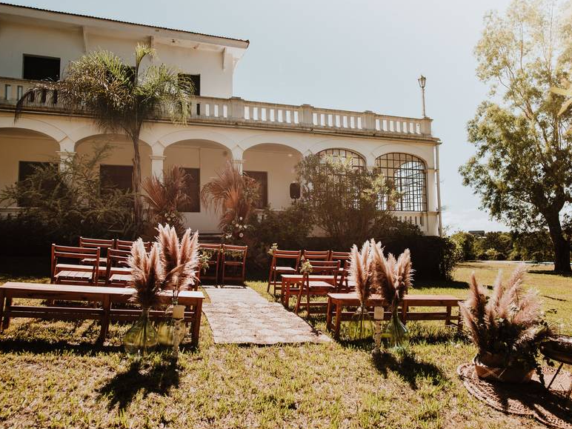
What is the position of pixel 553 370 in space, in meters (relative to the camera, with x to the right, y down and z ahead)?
(2.99, 1.75, 4.40)

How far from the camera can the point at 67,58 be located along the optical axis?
615 inches

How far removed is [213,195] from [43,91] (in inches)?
249

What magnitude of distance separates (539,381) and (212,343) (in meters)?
3.63

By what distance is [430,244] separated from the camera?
13.4 m

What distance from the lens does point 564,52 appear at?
17192mm

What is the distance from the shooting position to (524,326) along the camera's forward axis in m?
3.77

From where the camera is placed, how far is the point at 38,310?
463cm

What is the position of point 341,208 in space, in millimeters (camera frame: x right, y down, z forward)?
(1776, -193, 12774)

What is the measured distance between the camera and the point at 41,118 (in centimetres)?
1297

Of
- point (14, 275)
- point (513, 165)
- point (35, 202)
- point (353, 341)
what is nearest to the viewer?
point (353, 341)

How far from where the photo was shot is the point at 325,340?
5.24m

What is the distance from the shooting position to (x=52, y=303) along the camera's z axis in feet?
21.3

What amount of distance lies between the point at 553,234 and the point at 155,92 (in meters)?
17.6

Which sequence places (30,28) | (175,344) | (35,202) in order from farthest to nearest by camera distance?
(30,28) → (35,202) → (175,344)

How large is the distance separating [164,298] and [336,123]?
1249 cm

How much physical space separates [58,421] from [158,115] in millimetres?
11806

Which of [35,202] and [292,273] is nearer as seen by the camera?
[292,273]

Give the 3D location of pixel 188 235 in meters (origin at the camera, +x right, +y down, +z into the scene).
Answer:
(-1.01, 0.22, 4.20)

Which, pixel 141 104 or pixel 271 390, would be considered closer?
pixel 271 390

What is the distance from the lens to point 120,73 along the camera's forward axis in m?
12.8

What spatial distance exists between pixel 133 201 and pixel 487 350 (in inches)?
446

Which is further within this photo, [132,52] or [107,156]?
[132,52]
